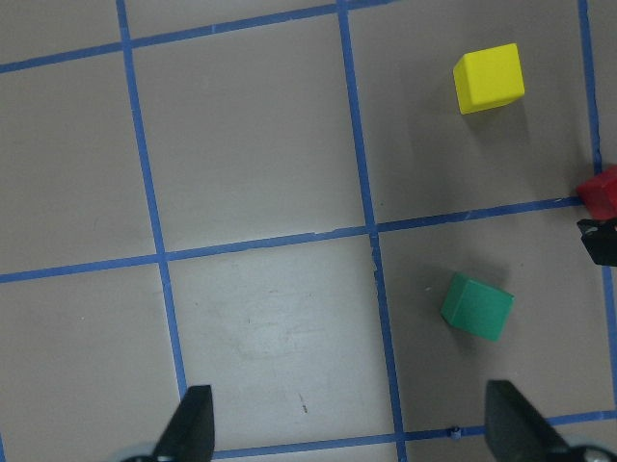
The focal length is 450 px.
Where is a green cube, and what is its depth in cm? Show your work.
Pixel: (476, 308)
Endpoints: (467, 331), (485, 284)
Size in the image = sqrt((485 - 467)**2 + (331 - 284)**2) = 50 px
Real size ~ 5.2 cm
Depth = focal length * real size / size in the image = 450 * 5.2 / 50 = 46.8 cm
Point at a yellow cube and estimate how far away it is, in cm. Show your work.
Pixel: (487, 74)
Endpoints: (482, 50), (495, 107)
Size in the image = sqrt((495 - 482)**2 + (107 - 50)**2) = 58 px
Real size ~ 5.4 cm
Depth = focal length * real size / size in the image = 450 * 5.4 / 58 = 41.9 cm
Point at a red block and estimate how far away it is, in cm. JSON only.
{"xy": [599, 192], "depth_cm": 43.0}
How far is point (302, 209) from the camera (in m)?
0.491
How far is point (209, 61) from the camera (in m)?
0.486
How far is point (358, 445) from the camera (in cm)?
50.7
